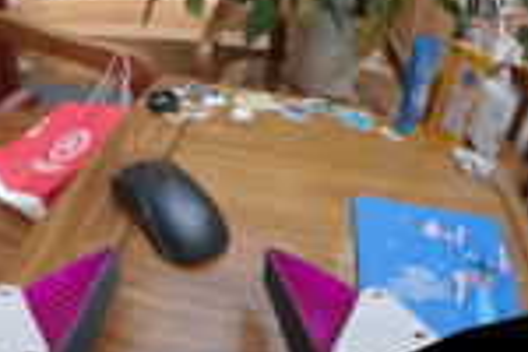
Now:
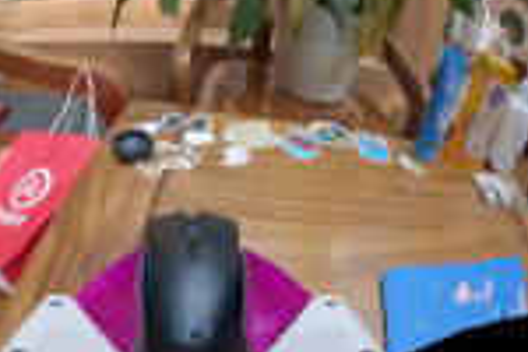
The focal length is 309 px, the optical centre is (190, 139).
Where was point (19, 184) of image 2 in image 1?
[58, 143]
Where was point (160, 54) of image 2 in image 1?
[184, 52]
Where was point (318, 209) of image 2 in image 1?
[303, 151]
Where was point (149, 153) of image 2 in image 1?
[175, 107]
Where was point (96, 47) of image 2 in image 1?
[127, 41]
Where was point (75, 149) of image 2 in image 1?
[110, 115]
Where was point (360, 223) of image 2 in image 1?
[337, 164]
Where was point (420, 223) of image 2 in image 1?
[392, 173]
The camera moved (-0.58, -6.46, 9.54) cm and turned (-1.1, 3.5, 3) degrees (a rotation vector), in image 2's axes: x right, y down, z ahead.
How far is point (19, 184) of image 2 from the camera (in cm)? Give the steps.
Match in image 1: (58, 143)
Lens distortion: too large to triangulate
Depth ~ 45.6 cm
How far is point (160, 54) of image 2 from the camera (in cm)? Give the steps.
Match in image 1: (184, 52)
Lens distortion: small
With the camera's turn undone = (184, 52) rotated by (1.1, -3.5, -3) degrees = (160, 46)
Parallax in y = 46 - 54 = -8 px, too small to triangulate
Depth ~ 138.1 cm
